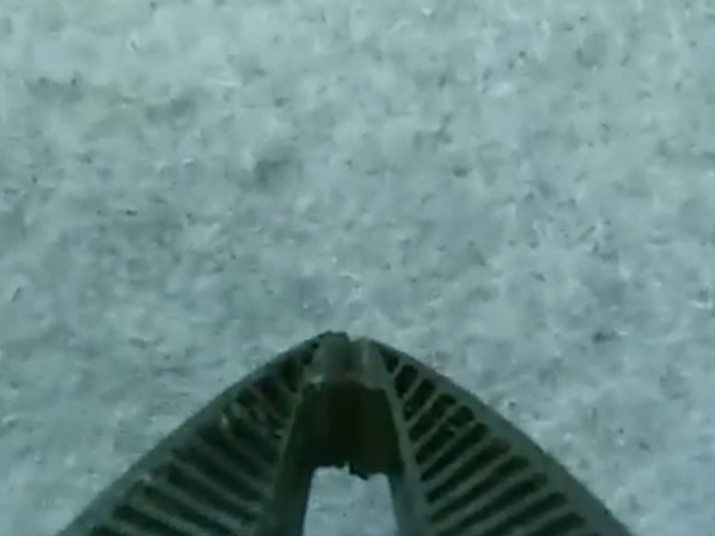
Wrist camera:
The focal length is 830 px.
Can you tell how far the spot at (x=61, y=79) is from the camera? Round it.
about 15 centimetres
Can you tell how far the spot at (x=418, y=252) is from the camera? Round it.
about 15 centimetres
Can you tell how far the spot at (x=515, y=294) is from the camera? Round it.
about 15 centimetres
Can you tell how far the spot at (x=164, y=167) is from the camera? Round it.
about 15 centimetres
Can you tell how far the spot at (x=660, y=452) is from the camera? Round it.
about 14 centimetres
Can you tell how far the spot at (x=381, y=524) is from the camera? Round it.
about 14 centimetres
